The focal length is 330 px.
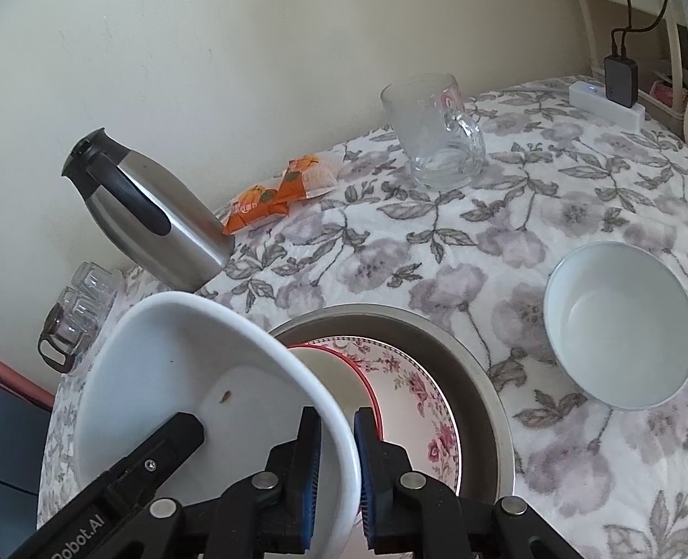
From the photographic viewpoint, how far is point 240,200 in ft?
1.488

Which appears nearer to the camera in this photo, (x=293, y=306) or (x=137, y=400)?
(x=137, y=400)

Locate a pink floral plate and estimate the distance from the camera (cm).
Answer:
[428,423], 17.5 cm

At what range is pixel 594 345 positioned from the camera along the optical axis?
0.170 meters

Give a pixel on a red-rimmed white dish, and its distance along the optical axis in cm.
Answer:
(335, 375), 15.1 cm

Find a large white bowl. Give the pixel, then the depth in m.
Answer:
[194, 381], 0.128 m

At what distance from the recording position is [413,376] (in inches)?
7.37

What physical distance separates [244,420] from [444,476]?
10.6 cm

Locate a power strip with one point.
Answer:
(605, 100)

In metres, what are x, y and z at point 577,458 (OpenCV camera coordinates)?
(0.151, 0.105, 0.149)

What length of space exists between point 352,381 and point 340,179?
34.3cm

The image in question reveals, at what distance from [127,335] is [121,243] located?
0.355 m

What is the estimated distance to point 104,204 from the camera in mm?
329

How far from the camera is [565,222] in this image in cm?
25.4

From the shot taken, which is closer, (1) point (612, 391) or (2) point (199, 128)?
(1) point (612, 391)

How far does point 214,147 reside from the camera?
525mm

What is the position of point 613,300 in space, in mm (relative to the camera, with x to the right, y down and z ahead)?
(188, 6, 175)

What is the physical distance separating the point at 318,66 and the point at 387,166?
0.219 meters

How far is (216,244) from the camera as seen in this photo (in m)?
0.439

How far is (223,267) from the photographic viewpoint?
0.448 m

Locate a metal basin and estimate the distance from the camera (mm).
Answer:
(476, 390), 157 mm

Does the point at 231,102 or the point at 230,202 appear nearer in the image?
the point at 231,102

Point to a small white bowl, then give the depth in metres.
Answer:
[617,327], 0.168 metres
